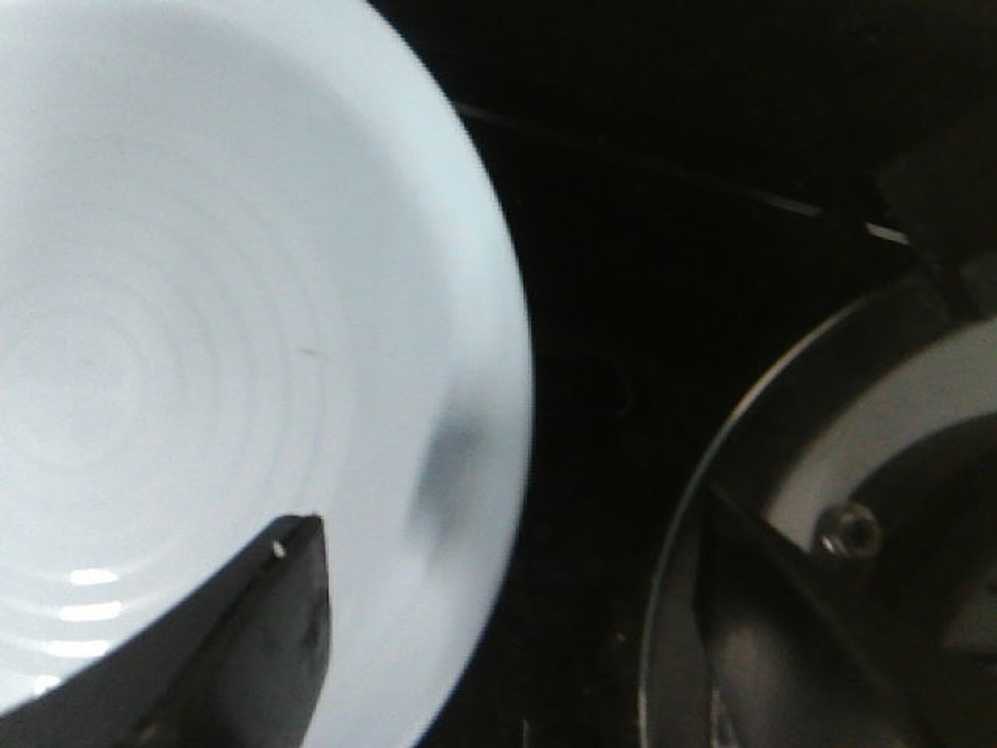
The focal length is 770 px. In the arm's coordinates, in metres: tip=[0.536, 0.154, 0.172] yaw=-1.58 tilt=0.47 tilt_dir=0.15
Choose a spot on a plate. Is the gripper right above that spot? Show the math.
Plate: at (265, 318)
Spot straight below the gripper: (519, 552)
Offset right in the picture ~ -0.049 m
Offset up in the picture ~ 0.044 m
Picture right, in the arm's axes = (cos(yaw), sin(yaw)) = (cos(-1.58), sin(-1.58)) = (-0.009, -1.000)
Picture up, in the arm's axes = (-sin(yaw), cos(yaw)) = (1.000, -0.009)
Move = offset right * picture right + offset up * picture up = -0.049 * (-0.009, -1.000) + 0.044 * (1.000, -0.009) = (0.044, 0.049) m
Target = tip + move = (0.536, 0.154) + (0.044, 0.049) = (0.580, 0.203) m
Distance to move = sqrt(0.044**2 + 0.049**2) = 0.066 m
Lined up (within 0.02 m)? 0.066 >= 0.02, so no
